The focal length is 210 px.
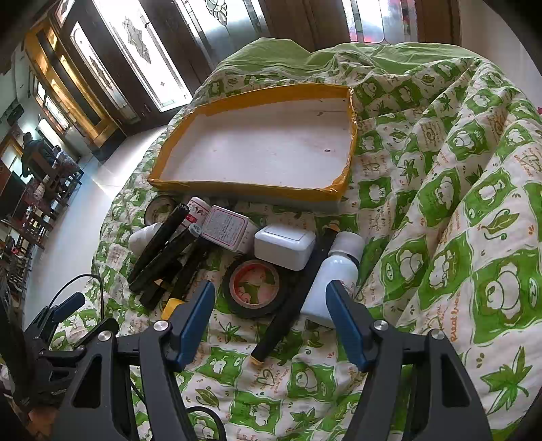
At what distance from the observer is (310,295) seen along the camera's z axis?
0.501 ft

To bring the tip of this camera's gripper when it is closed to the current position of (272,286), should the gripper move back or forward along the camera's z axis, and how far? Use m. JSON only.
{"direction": "forward", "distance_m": 0.062}

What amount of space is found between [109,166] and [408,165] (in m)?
2.692

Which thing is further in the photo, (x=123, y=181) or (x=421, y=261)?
(x=123, y=181)

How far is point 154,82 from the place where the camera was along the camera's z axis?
4.202 ft

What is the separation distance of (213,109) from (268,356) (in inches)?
15.81

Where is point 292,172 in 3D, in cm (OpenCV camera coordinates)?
(2.6, -6.6, 24.2)

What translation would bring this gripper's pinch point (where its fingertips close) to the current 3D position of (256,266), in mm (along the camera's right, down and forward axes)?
(-14, 0, 69)

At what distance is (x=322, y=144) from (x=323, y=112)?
0.074 m

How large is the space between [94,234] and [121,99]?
1503 mm

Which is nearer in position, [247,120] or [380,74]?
[380,74]

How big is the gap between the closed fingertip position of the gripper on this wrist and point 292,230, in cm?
6.9

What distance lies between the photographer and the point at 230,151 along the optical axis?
11.81 inches

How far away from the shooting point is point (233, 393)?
0.140 meters

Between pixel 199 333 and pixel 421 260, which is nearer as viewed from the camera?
pixel 199 333

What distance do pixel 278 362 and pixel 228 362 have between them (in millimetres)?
45

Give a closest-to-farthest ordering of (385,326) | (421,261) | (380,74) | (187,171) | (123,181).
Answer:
(385,326), (421,261), (380,74), (187,171), (123,181)

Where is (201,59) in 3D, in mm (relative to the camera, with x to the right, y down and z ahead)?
(-464, -1144, 1011)

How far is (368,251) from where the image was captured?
0.540 feet

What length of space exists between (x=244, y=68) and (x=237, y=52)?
3.63 inches

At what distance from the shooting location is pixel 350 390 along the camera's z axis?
11.6cm

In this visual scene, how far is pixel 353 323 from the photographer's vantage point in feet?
0.241

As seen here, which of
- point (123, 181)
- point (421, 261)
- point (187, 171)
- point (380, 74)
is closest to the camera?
point (421, 261)

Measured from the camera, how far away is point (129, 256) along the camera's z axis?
10.23 inches

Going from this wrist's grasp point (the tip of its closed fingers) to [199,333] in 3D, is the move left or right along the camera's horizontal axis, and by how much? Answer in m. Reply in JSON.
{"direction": "left", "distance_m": 0.032}

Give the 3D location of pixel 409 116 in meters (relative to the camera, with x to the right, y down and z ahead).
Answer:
(0.182, -0.145, 0.198)

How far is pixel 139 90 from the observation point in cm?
136.5
